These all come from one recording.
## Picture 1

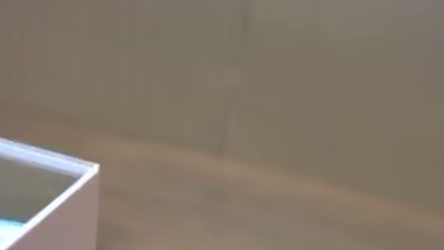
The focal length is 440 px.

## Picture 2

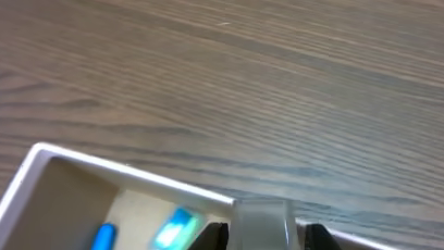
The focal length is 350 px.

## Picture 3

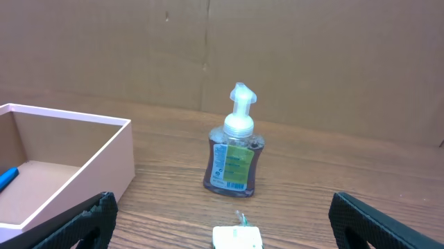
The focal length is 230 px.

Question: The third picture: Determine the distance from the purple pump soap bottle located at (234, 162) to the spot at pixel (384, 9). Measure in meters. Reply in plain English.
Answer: ~0.48m

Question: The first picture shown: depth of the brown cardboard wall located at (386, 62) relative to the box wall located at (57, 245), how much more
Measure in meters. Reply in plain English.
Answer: Estimated 0.26m.

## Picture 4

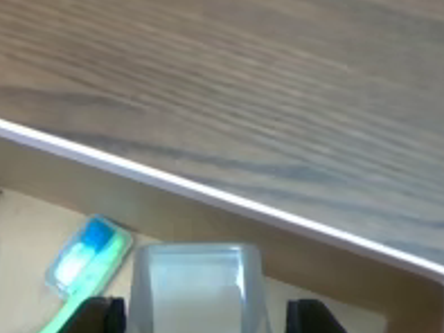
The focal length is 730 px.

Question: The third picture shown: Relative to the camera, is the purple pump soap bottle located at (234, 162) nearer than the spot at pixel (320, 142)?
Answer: yep

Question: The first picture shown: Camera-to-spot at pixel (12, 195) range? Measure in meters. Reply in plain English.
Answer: 0.36m from the camera.

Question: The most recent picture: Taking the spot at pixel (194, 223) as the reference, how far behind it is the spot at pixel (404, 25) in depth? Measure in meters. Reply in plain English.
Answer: Close to 0.09m.

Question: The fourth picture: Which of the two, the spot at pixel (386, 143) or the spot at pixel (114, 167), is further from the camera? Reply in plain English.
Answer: The spot at pixel (386, 143) is the more distant one.

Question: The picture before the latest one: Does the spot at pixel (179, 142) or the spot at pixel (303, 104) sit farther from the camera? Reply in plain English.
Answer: The spot at pixel (303, 104) is more distant.

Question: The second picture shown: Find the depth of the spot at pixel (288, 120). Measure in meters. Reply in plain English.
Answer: Its depth is about 0.28m.

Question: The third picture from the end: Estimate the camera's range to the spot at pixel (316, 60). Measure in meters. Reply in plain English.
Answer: I'd say 0.29m.

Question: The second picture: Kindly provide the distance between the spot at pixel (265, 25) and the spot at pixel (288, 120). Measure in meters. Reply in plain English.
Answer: Best guess: 0.09m.

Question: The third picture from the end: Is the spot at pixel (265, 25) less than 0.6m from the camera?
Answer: yep

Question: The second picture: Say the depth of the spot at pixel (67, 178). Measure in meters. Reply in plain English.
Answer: Somewhere near 0.20m.

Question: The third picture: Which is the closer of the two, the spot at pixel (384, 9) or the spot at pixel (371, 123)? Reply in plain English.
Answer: Pretty sure it's the spot at pixel (384, 9).

